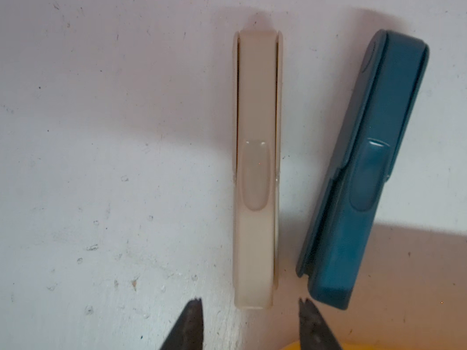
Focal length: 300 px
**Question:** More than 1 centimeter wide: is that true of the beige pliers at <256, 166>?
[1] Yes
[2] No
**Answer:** 1

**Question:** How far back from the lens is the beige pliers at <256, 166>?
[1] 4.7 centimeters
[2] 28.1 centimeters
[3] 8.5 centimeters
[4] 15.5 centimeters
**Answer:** 4

